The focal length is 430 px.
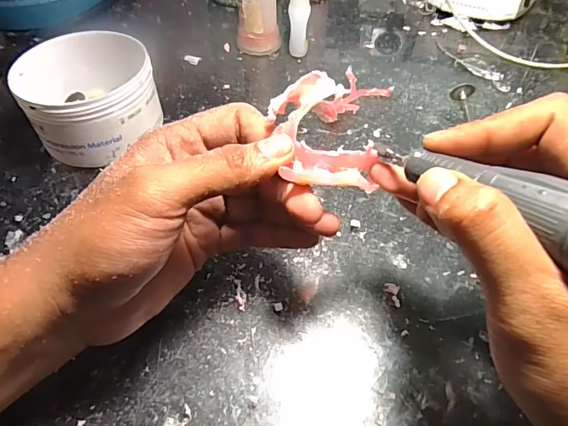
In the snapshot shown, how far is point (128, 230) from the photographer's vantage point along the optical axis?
17.0 centimetres

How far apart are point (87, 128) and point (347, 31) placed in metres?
0.28

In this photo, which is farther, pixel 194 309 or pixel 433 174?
pixel 194 309

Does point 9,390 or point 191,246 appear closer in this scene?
point 9,390

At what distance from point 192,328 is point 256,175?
102 mm

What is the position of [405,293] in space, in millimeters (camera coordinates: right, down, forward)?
(71, 47, 255)

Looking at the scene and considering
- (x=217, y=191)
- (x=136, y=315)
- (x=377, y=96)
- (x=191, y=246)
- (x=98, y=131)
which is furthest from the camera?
(x=377, y=96)

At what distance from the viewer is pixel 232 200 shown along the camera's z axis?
9.14 inches

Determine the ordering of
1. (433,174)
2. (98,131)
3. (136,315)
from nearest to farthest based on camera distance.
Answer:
(433,174) → (136,315) → (98,131)

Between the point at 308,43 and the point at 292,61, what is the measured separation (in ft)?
0.12

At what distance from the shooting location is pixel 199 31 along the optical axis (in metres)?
0.44

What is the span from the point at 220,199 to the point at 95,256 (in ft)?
0.25

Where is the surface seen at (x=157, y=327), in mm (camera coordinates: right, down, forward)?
(-69, 62, 244)

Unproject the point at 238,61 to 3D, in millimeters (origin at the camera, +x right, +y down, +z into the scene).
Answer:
(-44, -146, 406)

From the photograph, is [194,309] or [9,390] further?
[194,309]

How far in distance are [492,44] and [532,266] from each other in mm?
369

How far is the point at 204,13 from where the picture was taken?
473 mm

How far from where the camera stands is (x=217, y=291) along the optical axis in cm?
25.7

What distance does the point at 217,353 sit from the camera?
0.776ft

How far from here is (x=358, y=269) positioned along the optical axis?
266 mm

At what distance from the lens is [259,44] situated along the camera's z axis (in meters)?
0.41

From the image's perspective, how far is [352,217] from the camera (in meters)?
0.29

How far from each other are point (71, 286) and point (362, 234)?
173mm
